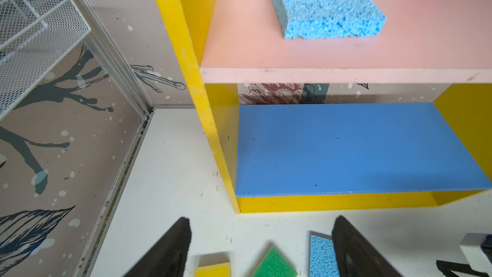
Question: Viewed upside down, would the yellow sponge located at (213, 276) look higher in the photo than the blue sponge located at (321, 5)?
Answer: yes

Question: If a banner gradually covered the image from the bottom up, which of the yellow sponge located at (213, 276) or the blue sponge located at (321, 5) would be hidden first?
Answer: the yellow sponge

Question: Is the right half of the image free of the blue sponge located at (321, 5)?
Answer: no

Question: If the blue sponge located at (321, 5) were slid right in the camera's view with the gripper held still, would the two get closer?
Answer: no

